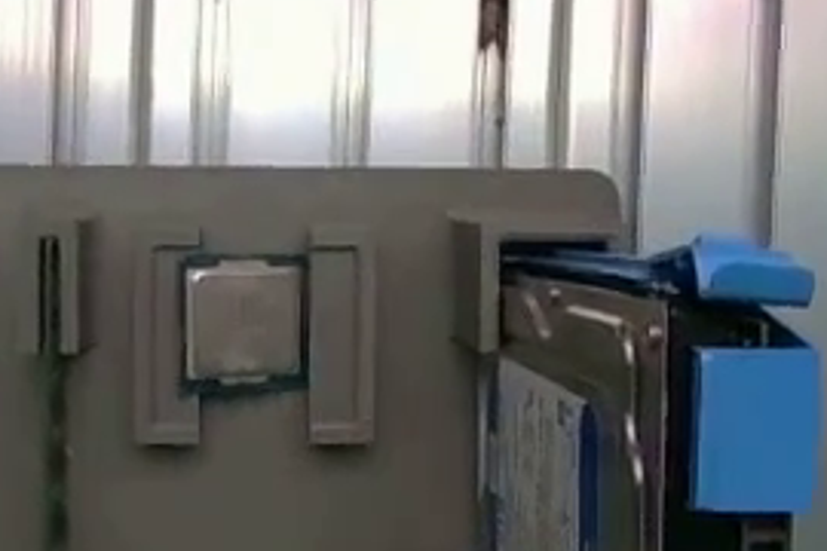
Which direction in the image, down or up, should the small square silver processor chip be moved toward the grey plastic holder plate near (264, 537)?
down
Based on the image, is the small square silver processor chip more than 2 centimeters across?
yes
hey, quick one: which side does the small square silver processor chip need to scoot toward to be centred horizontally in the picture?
right
